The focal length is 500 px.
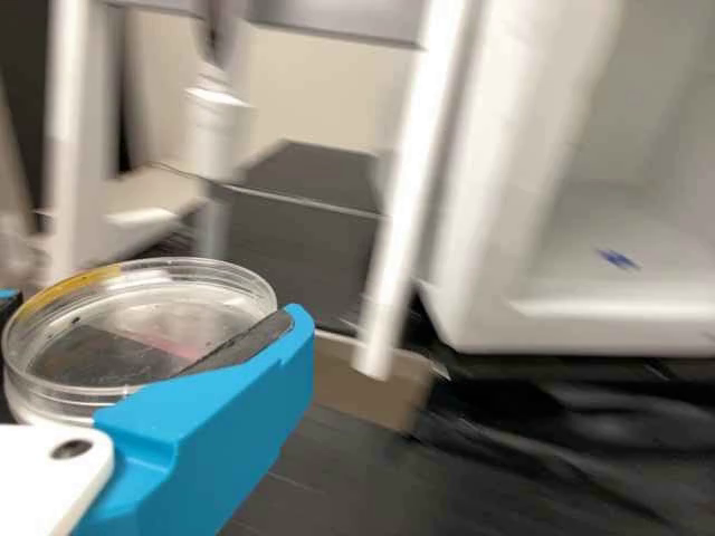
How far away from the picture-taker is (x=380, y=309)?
1.142 ft

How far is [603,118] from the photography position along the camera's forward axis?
546 millimetres

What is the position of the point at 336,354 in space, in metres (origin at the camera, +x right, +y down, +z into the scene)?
(-0.016, 0.070, 0.403)

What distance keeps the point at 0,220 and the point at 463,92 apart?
0.326 meters

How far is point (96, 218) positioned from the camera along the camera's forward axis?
16.58 inches

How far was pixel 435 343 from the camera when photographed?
38.4cm

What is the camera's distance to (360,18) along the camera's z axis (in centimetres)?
28.9

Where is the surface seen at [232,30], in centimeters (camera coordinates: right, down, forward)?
(-7.2, -13.8, 29.5)

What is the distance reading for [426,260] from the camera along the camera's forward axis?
0.363 meters

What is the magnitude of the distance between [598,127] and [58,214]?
1.740ft

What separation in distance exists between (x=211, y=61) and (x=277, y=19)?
0.152ft

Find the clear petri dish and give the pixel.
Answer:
[144, 308]

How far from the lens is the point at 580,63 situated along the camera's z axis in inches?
10.27

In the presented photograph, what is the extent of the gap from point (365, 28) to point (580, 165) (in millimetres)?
378

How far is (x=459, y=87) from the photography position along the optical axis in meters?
0.299
